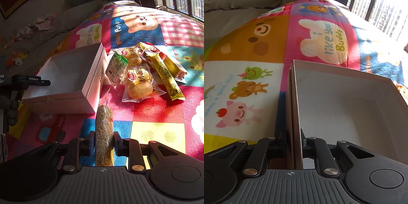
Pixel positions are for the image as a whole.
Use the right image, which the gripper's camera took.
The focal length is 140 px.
I need the actual distance from the bright patchwork play mat seen at <246, 91> to the spot at pixel <252, 139>, not the on-screen one. Report lengths in m.
=> 0.095 meters.
Camera distance of the spot at pixel <384, 112> (m)?
=> 0.226 meters.
Camera distance of the open white cardboard box seen at <344, 110> (m)?
=> 0.218 meters.
What's the camera depth reading for the bright patchwork play mat seen at <246, 91> (m)?
=> 0.221 meters.
Tell me how far into the scene the spot at pixel <327, 14> sits, measured from the camera. Report lengths in m.
=> 0.389 meters.
